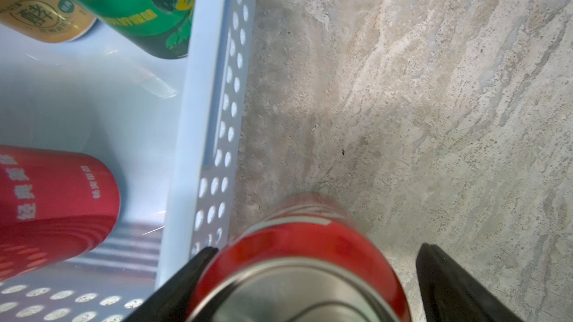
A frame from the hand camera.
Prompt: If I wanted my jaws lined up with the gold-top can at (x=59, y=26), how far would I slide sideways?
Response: 18.1 cm to the left

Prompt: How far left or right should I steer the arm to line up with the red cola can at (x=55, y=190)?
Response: 14.4 cm to the left

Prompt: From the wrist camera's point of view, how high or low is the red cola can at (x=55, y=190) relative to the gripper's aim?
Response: 2.1 cm up

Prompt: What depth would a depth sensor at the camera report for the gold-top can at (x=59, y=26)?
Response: 15.7 cm

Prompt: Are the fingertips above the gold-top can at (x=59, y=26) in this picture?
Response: no

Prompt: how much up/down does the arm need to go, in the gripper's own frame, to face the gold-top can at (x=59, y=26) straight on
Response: 9.8 cm up

